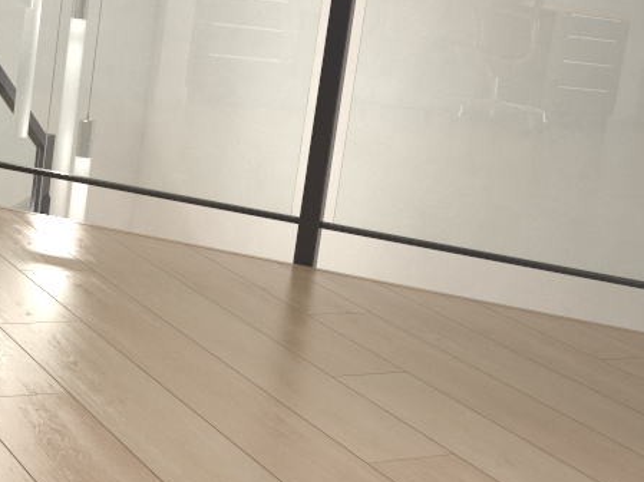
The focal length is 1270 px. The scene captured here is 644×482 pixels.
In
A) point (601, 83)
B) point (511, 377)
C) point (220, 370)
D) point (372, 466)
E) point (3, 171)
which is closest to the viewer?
point (372, 466)

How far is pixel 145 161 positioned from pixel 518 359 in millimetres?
1178

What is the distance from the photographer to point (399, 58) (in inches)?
126

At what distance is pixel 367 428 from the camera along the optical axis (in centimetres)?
222

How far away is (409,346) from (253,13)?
3.36 feet

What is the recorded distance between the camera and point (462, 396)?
2.47 metres

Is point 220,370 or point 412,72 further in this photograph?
point 412,72

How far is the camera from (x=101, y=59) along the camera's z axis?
3.36 meters

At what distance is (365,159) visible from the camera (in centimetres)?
326

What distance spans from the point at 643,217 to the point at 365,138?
71 cm

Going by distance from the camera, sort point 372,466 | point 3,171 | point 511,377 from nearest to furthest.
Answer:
point 372,466
point 511,377
point 3,171

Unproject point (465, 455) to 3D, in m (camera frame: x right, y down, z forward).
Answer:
(0.24, 0.36, 2.16)

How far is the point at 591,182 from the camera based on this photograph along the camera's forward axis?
124 inches

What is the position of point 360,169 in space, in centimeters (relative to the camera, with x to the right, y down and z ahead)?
(10, -18, 327)

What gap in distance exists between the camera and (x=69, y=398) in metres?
2.14

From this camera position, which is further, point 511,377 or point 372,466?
point 511,377

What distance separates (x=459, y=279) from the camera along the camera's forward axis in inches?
183

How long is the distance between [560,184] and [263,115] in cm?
77

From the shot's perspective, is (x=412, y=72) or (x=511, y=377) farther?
(x=412, y=72)

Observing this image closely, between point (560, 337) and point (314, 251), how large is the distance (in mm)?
678

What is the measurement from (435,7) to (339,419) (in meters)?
1.30

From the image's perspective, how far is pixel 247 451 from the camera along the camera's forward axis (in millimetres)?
2032

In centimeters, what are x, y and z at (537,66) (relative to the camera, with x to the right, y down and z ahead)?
(53, -43, 313)
